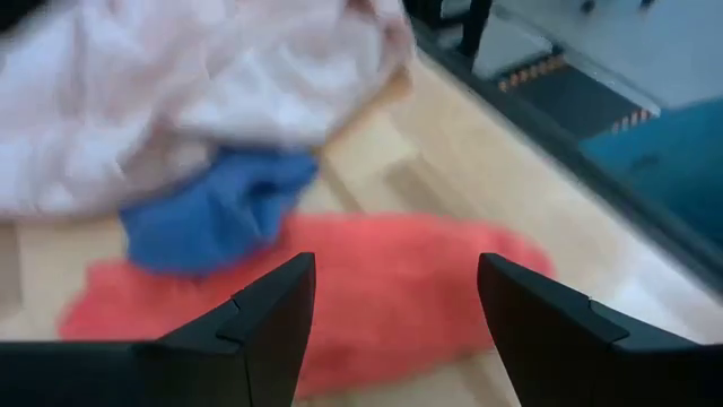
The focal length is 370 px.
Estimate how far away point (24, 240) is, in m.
0.151
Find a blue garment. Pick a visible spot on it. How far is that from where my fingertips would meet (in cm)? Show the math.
Where the fingertips would meet: at (398, 271), depth ~ 11.0 cm
Blue garment: at (215, 208), depth ~ 13.7 cm
Ahead = object depth - fingertip depth = 13.7 - 11.0 = 2.7 cm
Right of the fingertips ~ -6.6 cm
Down from the fingertips ~ -1.8 cm
Distance = sqrt(ahead**2 + right**2 + down**2) = sqrt(2.7**2 + (-6.6)**2 + (-1.8)**2) = 7.4 cm
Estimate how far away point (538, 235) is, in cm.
16.0
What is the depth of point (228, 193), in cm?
14.0
